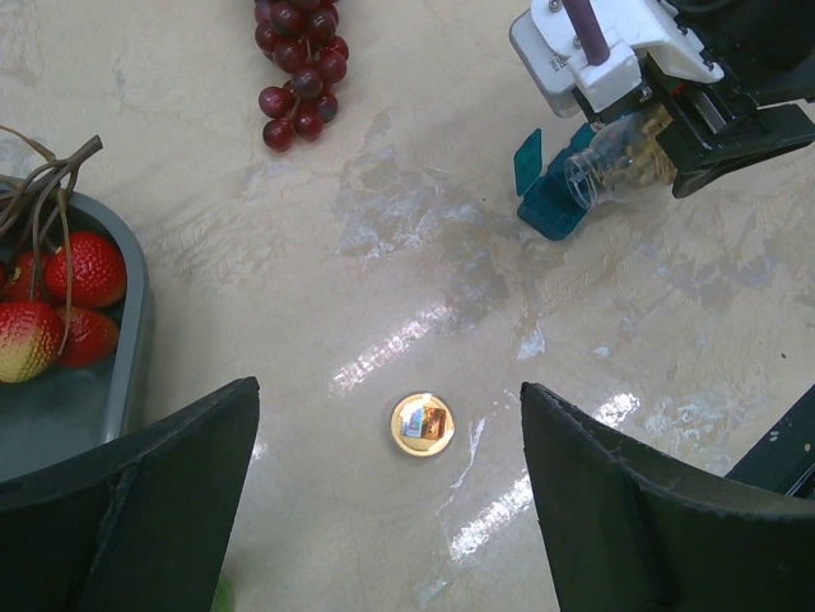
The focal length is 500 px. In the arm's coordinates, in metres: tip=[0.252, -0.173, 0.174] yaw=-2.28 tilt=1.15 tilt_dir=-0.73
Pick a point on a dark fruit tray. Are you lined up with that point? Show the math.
Dark fruit tray: pixel (64, 413)
Where the gripper would land if lowered straight down: (386, 430)
Gap right in the picture ≈ -0.188 m
Gap up in the picture ≈ 0.007 m
Picture right, in the arm's axes = (cos(yaw), sin(yaw)) = (cos(-2.28), sin(-2.28)) = (-0.651, -0.759)
Picture up, in the arm's axes = (-sin(yaw), cos(yaw)) = (0.759, -0.651)
Move = gap right × picture right + gap up × picture up = -0.188 × (-0.651, -0.759) + 0.007 × (0.759, -0.651) = (0.128, 0.138) m
Target = tip + move = (0.252, -0.173) + (0.128, 0.138) = (0.380, -0.035) m
Distance to move = √(0.128² + 0.138²) = 0.188 m
Lined up (within 0.02 m)? 0.188 ≥ 0.02, so no
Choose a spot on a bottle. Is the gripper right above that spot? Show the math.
Bottle: pixel (624, 166)
Where the gripper would land if lowered straight down: (386, 430)
Gap right in the picture ≈ 0.144 m
Gap up in the picture ≈ 0.154 m
Picture right, in the arm's axes = (cos(yaw), sin(yaw)) = (cos(-2.28), sin(-2.28)) = (-0.651, -0.759)
Picture up, in the arm's axes = (-sin(yaw), cos(yaw)) = (0.759, -0.651)
Move = gap right × picture right + gap up × picture up = 0.144 × (-0.651, -0.759) + 0.154 × (0.759, -0.651) = (0.023, -0.210) m
Target = tip + move = (0.252, -0.173) + (0.023, -0.210) = (0.275, -0.383) m
Distance to move = √(0.023² + (-0.210)²) = 0.211 m
Lined up (within 0.02 m)? 0.211 ≥ 0.02, so no
